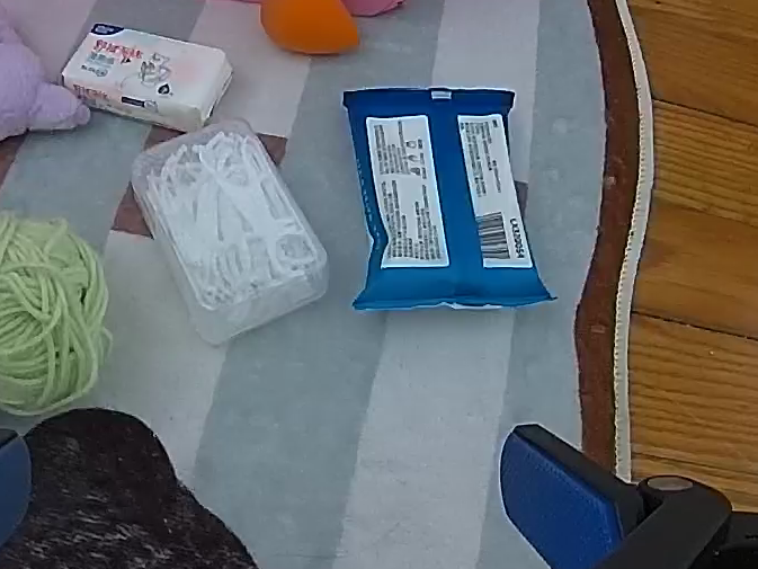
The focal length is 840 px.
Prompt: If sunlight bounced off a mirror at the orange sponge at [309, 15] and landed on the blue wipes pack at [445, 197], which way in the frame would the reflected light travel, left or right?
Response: Right

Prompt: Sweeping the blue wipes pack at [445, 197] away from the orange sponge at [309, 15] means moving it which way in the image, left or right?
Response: Right

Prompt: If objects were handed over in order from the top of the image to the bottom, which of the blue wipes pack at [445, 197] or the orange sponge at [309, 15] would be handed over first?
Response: The orange sponge

